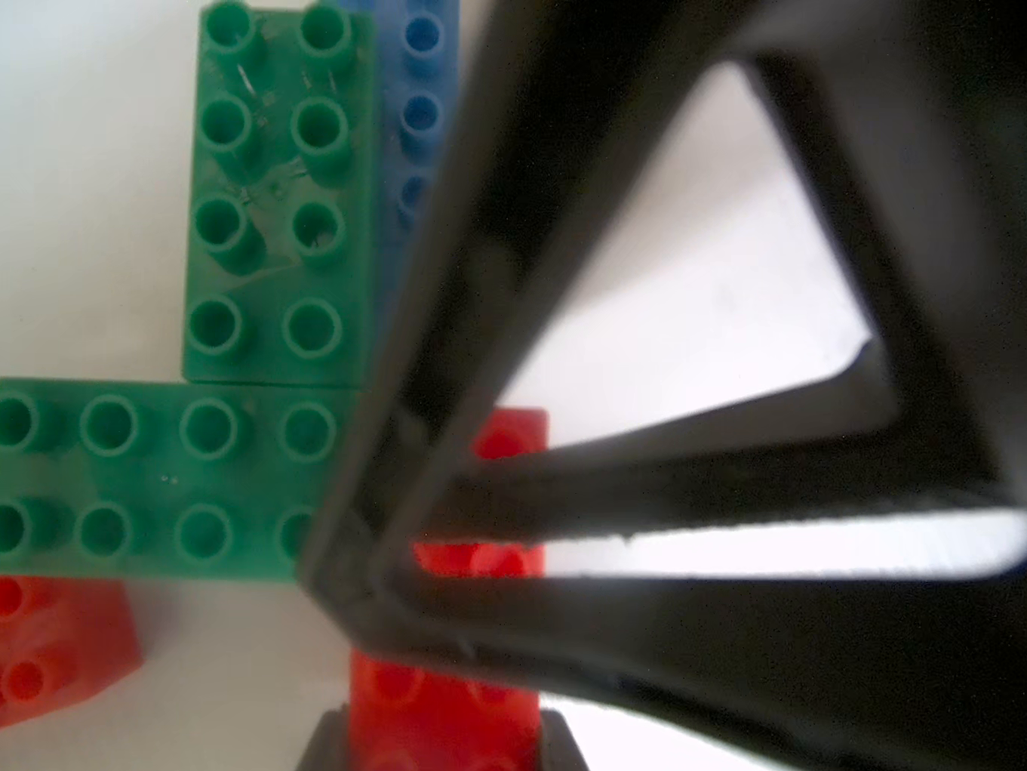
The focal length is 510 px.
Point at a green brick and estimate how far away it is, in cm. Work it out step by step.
Position in the image: (286, 130)
Edges: (191, 191), (374, 197)
Size in the image = sqrt((374 - 191)^2 + (197 - 191)^2) = 183 px
Real size: about 3.2 cm
Depth = focal length * real size / size in the image = 510 * 3.2 / 183 = 8.9 cm
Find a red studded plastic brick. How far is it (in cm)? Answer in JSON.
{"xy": [441, 734], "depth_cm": 8.0}
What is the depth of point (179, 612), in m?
0.122
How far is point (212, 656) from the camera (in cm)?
12.2
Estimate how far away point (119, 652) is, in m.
0.115
